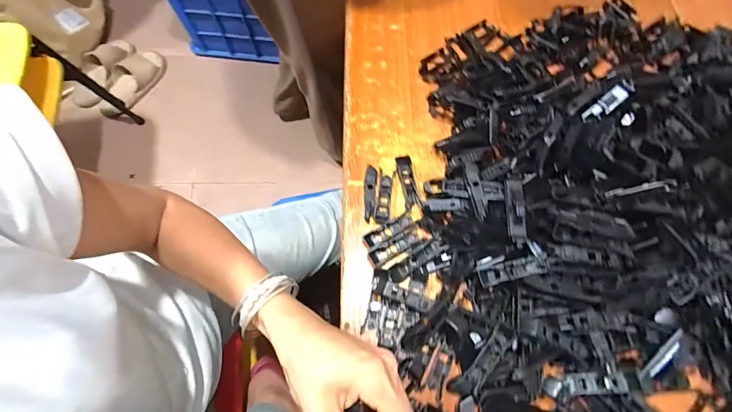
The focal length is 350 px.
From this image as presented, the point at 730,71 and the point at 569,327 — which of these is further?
the point at 730,71

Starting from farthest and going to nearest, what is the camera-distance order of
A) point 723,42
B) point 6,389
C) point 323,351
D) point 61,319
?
point 723,42 > point 323,351 > point 61,319 > point 6,389

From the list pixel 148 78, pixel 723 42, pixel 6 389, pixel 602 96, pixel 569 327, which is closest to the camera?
pixel 6 389

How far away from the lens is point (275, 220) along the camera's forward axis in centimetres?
55.0

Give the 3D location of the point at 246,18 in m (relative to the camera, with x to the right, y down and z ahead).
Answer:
(-0.363, -0.569, 1.060)

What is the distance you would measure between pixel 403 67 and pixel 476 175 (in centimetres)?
21.4

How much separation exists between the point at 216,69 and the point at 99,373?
126.4 centimetres

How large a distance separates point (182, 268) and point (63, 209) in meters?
0.128

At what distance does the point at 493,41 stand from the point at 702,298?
0.395 metres

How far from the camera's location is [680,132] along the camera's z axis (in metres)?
0.368

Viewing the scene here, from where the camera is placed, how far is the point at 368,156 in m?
0.446

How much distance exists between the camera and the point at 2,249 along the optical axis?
15.9 cm

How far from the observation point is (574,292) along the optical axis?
32.6cm

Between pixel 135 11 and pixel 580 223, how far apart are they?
5.887ft

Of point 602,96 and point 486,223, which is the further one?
point 602,96

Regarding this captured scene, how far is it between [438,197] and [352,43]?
267 mm

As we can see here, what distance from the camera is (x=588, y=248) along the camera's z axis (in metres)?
0.336

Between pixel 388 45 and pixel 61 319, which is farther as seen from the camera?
pixel 388 45

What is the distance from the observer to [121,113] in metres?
1.101

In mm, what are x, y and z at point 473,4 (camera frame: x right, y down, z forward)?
(169, -316, 550)

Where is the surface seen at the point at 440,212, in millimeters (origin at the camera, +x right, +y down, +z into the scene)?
(85, 7, 400)

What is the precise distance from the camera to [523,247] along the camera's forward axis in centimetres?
35.6

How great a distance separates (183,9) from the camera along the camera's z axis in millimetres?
1057
